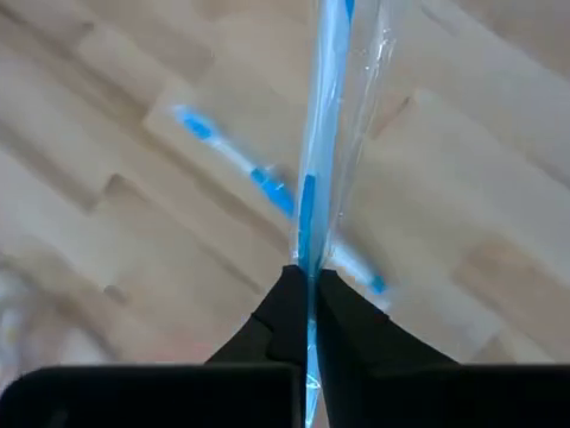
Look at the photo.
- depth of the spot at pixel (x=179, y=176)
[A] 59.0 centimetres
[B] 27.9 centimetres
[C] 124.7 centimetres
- B
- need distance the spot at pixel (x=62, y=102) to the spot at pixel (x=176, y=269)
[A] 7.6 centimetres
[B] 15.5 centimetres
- B
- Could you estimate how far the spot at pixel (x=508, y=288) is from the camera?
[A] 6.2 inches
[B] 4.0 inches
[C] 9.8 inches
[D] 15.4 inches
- C
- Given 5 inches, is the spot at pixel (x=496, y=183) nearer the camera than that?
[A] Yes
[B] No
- B
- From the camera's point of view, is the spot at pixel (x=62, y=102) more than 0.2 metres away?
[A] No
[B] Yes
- B
